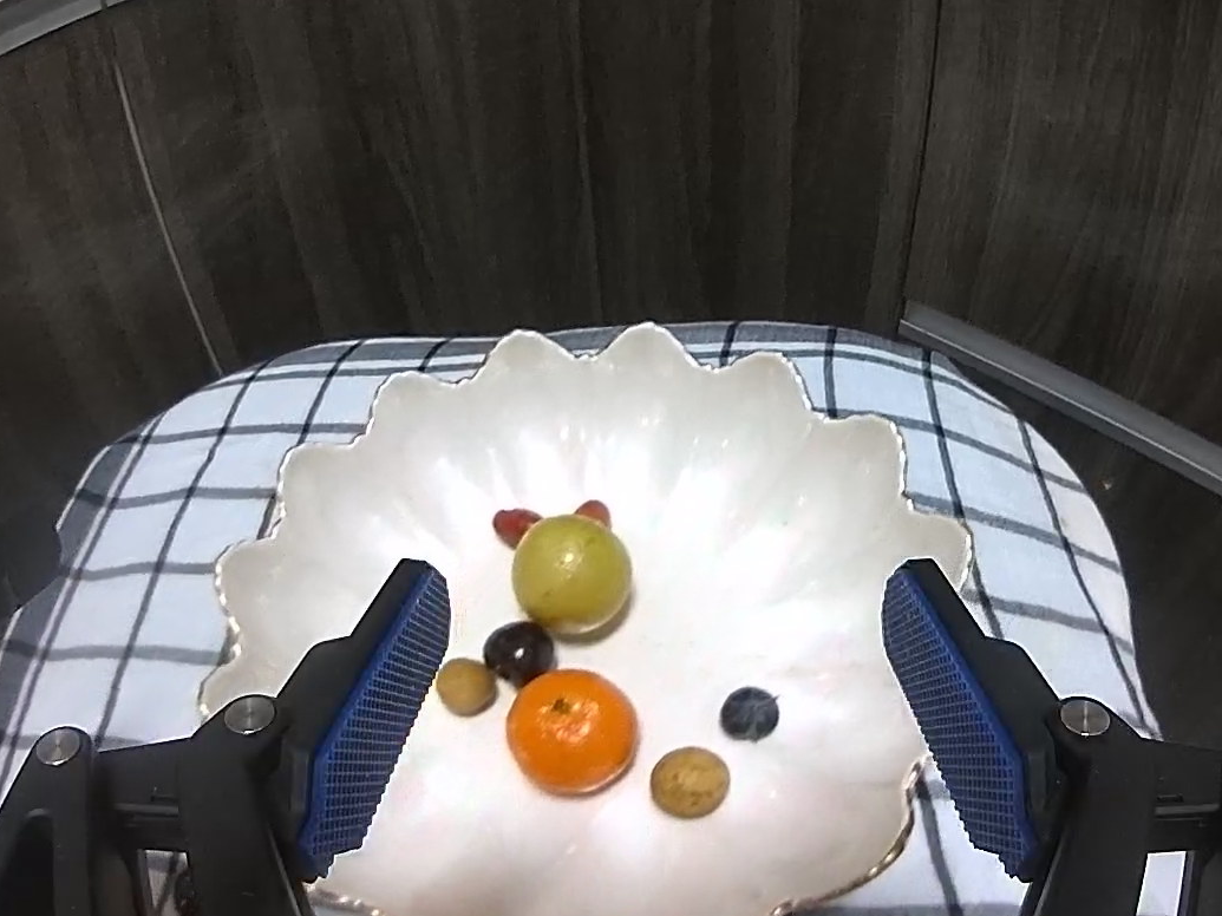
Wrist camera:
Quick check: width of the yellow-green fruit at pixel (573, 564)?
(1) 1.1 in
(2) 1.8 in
(2)
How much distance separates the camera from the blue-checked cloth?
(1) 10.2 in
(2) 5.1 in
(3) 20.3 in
(1)
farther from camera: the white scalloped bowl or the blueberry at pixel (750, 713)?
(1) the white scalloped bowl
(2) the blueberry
(1)
